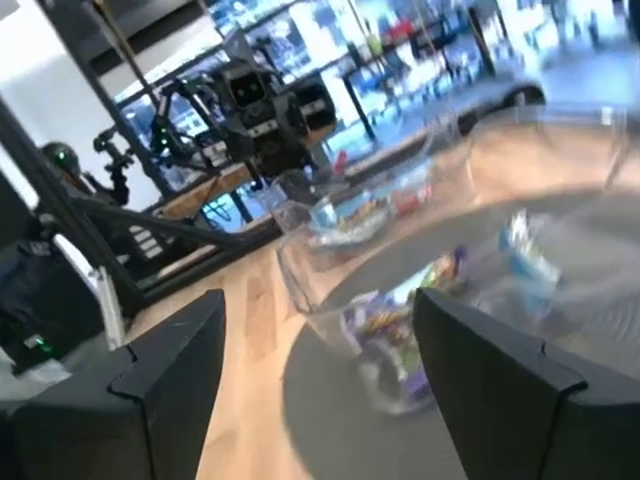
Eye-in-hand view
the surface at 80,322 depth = 839 mm
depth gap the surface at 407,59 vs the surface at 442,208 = 4036 mm
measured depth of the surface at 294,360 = 423 mm
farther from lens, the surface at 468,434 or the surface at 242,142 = the surface at 242,142
